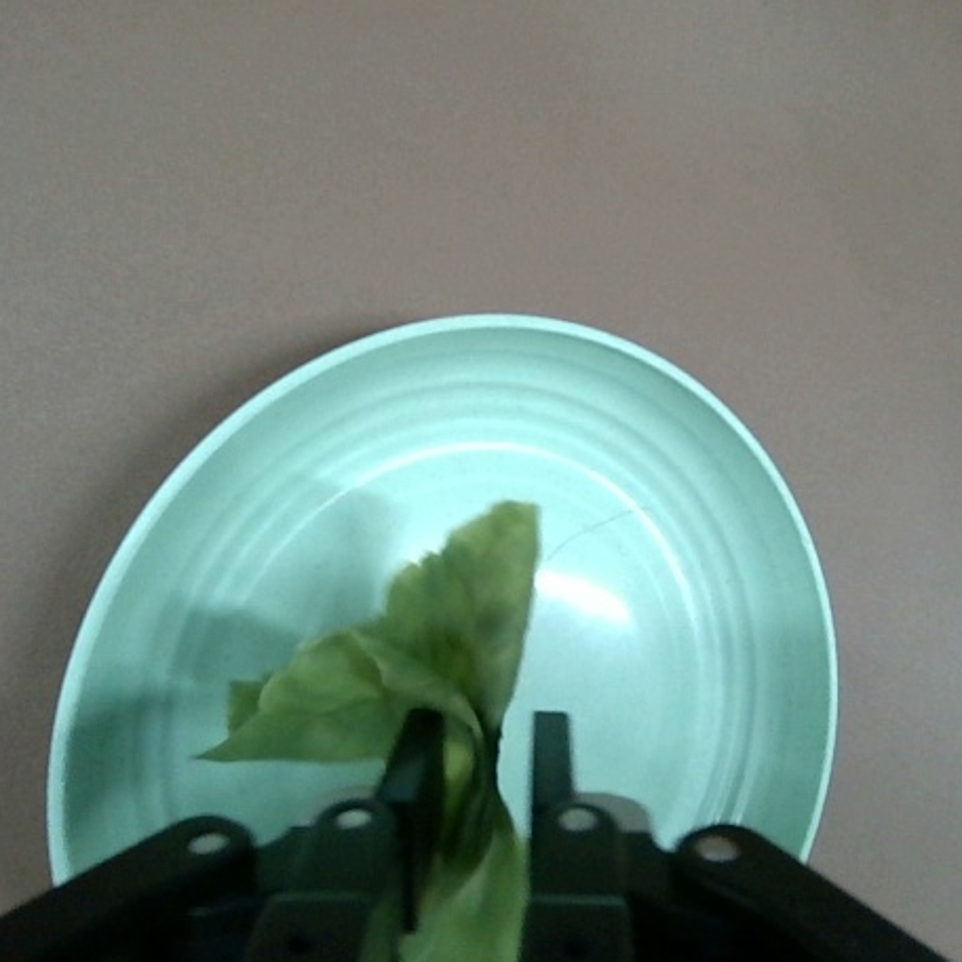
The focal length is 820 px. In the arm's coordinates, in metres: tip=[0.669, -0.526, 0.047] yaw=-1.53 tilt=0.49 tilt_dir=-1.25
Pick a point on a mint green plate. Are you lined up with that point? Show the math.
Mint green plate: at (703, 530)
Going straight down, the gripper lands at: (417, 731)
Gap right in the picture ≈ 0.075 m
Gap up in the picture ≈ 0.049 m
Picture right, in the arm's axes = (cos(yaw), sin(yaw)) = (cos(-1.53), sin(-1.53)) = (0.041, -0.999)
Picture up, in the arm's axes = (-sin(yaw), cos(yaw)) = (0.999, 0.041)
Move = gap right × picture right + gap up × picture up = 0.075 × (0.041, -0.999) + 0.049 × (0.999, 0.041) = (0.052, -0.073) m
New position = tip + move = (0.669, -0.526) + (0.052, -0.073) = (0.721, -0.599) m
Distance to move = √(0.052² + (-0.073)²) = 0.090 m
Lined up (within 0.02 m)? 0.090 ≥ 0.02, so no
